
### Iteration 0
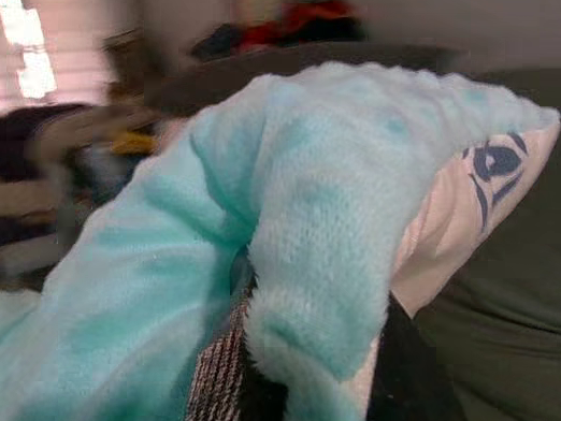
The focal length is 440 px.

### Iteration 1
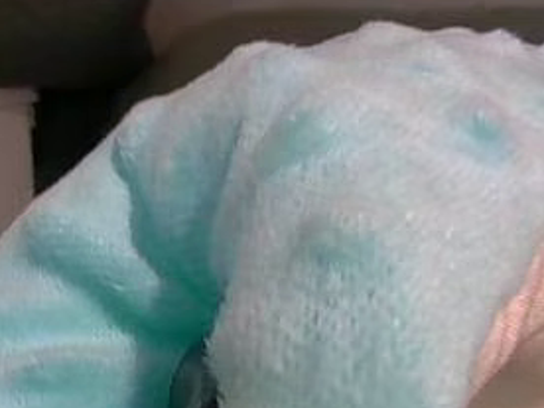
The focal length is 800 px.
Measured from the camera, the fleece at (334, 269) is 0.07 m away.
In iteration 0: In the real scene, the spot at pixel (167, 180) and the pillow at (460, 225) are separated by 0.10 m, point to point.
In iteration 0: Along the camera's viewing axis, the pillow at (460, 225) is 0.14 m out.
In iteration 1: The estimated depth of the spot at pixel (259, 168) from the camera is 0.09 m.
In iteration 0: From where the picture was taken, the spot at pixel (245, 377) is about 0.06 m away.
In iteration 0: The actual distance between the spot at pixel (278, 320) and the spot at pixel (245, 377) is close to 0.01 m.
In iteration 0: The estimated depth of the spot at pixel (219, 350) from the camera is 0.06 m.
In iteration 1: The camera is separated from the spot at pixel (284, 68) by 0.11 m.
